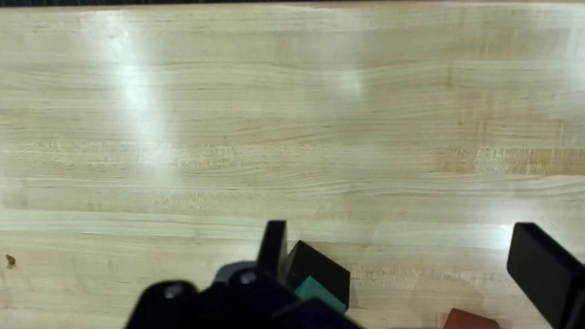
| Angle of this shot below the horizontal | 73° |
